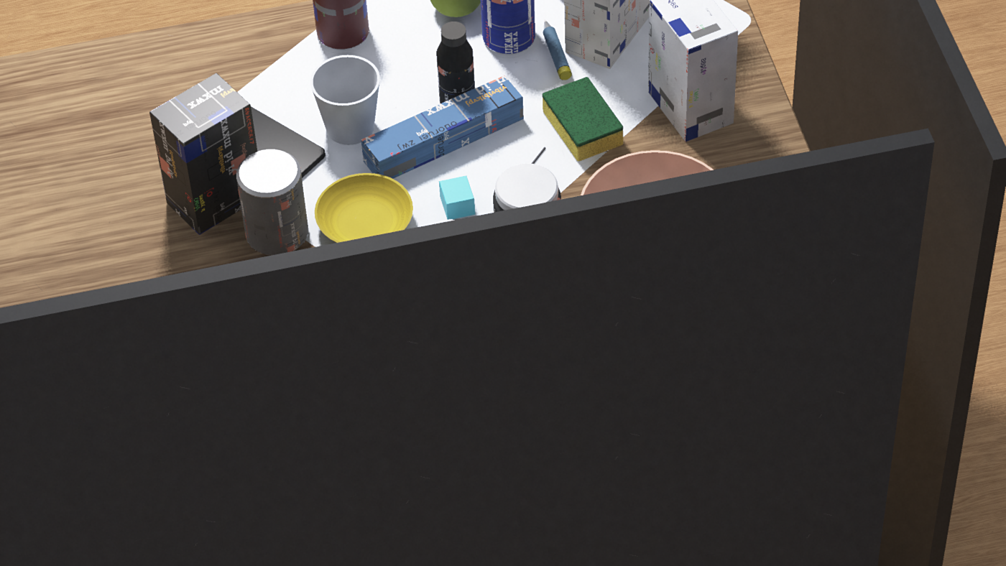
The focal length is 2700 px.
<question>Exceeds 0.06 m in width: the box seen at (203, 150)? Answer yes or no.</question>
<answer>yes</answer>
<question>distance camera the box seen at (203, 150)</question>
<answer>I'd estimate 3.08 m.</answer>
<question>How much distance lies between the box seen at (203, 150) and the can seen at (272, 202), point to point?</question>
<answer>Straight line: 0.10 m.</answer>
